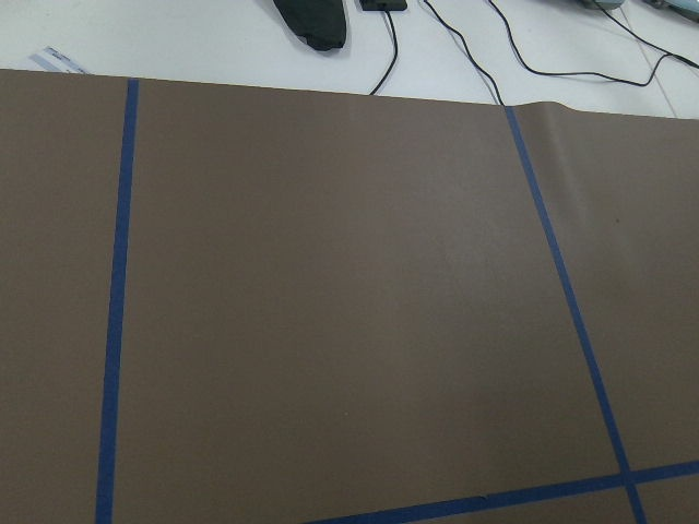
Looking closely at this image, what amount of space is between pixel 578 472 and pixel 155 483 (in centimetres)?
32.7

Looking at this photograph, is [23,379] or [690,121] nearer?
[23,379]

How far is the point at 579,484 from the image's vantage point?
0.409 metres

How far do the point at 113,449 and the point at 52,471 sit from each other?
37 mm

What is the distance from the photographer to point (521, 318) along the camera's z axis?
0.464m

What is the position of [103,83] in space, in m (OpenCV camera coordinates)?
(-0.227, -0.167, 0.467)

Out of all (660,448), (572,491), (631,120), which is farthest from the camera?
(631,120)

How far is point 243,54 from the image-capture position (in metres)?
0.662

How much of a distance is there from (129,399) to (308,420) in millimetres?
129

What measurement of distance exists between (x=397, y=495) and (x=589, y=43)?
82.6cm

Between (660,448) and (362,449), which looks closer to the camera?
(362,449)

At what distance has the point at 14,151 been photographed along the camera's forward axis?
41.9 centimetres

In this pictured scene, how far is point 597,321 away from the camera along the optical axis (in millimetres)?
482

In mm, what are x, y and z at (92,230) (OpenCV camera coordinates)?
(-206, -27, 406)

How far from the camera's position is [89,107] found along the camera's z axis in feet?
1.487

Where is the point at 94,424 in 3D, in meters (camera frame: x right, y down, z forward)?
(-0.175, 0.110, 0.347)

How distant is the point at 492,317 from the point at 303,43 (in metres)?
0.466

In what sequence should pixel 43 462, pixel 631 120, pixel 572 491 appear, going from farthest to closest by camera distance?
pixel 631 120 → pixel 572 491 → pixel 43 462

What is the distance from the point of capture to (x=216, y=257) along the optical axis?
42.1 centimetres

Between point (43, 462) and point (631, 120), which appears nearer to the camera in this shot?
point (43, 462)

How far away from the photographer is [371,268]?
0.450 meters

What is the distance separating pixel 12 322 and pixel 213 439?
6.59 inches

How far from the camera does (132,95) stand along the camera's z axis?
18.48 inches
